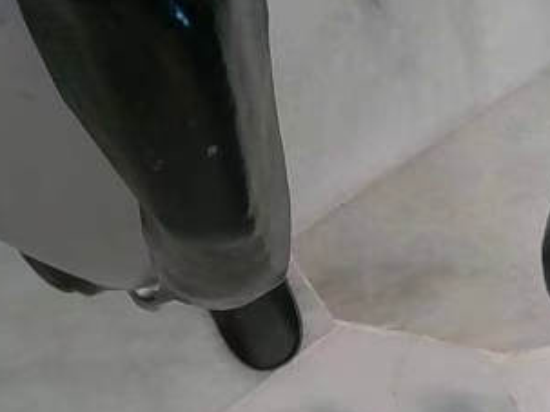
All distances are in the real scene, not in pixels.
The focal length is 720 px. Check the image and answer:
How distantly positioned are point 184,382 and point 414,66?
1.119ft

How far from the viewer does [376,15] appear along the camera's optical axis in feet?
2.164

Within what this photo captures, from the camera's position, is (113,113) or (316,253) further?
(316,253)

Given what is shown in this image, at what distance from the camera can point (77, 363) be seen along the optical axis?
610 millimetres

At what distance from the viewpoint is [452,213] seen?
621 mm

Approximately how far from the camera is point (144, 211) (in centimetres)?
7.8

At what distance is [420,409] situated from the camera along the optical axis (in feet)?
1.926

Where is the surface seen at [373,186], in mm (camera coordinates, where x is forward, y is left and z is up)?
(629, -86, 17)

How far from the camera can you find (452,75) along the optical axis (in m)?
0.645

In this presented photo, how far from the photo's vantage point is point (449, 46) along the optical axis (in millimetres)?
651

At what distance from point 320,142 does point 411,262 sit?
13.1 cm

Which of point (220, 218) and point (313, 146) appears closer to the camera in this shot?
point (220, 218)

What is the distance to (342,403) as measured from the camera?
0.592 meters

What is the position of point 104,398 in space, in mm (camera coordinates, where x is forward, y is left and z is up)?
(603, 142, -161)

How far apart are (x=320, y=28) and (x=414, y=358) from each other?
303mm

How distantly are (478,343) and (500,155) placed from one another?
169mm

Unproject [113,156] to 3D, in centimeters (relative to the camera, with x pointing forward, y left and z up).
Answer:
(6.8, 1.4, 0.4)

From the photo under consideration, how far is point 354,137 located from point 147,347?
0.831 ft

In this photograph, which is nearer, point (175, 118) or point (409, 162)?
point (175, 118)

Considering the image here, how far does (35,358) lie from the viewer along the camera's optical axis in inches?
24.14

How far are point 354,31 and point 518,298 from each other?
0.909ft
